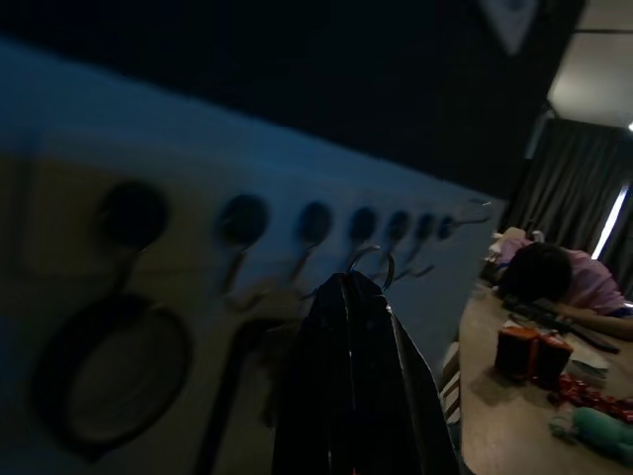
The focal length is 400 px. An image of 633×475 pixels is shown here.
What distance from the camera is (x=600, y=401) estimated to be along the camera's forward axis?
0.783 meters

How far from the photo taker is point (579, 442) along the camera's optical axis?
631mm

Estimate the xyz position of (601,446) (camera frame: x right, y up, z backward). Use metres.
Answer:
(0.436, -0.324, -0.626)

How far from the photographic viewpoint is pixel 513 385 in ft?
2.514

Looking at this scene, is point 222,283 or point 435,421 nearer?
point 435,421

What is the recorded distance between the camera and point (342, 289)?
3.92 inches

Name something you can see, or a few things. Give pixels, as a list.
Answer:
- thin metal ring (371,259)

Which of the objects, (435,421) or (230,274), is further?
(230,274)

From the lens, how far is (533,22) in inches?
11.65

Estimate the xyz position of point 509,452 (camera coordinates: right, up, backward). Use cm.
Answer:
(26.0, -29.6, -55.3)

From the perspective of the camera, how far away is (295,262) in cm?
17.1

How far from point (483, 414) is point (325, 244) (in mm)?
584

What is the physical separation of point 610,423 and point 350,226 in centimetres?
69.8

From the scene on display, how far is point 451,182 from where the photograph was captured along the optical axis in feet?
0.920

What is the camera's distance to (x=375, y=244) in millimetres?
225

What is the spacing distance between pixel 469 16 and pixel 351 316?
21.0 cm

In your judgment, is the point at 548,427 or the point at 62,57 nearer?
the point at 62,57

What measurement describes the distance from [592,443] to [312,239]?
27.72 inches
